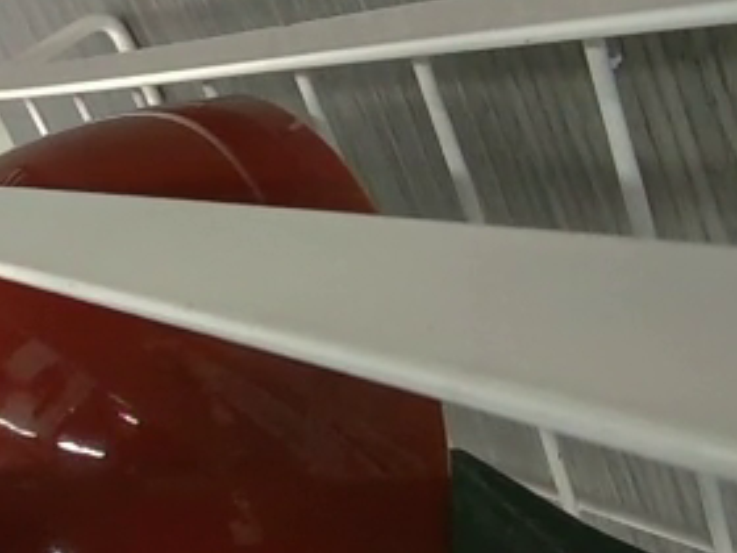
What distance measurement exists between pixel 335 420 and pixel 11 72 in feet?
0.475

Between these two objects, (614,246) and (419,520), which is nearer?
(614,246)

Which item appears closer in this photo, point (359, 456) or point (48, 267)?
point (48, 267)

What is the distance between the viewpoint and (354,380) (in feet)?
0.406

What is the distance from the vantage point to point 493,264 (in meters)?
0.064

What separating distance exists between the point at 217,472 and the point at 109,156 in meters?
0.051

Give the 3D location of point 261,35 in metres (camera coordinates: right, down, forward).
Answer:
(-0.016, -0.036, 0.158)

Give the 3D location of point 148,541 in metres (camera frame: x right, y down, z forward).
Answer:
(-0.025, 0.030, 0.114)

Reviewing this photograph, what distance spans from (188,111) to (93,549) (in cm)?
7.1

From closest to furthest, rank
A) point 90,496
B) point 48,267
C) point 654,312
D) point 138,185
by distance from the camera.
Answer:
point 654,312, point 48,267, point 90,496, point 138,185

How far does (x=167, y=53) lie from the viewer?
175 millimetres

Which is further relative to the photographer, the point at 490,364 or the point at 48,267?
the point at 48,267

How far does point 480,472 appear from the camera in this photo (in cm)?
13.1

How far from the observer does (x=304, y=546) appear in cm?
11.9

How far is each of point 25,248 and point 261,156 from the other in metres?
0.051

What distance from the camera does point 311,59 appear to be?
0.137m

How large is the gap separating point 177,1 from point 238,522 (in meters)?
0.168

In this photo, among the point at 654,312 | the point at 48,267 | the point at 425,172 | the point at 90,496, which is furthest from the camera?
the point at 425,172

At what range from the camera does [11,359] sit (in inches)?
4.56

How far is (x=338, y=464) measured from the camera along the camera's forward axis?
0.122 meters

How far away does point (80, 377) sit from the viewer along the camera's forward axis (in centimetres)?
11.5

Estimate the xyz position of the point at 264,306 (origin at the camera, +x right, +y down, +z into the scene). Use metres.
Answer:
(-0.007, 0.002, 0.069)

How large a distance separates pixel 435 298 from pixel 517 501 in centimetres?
6.3
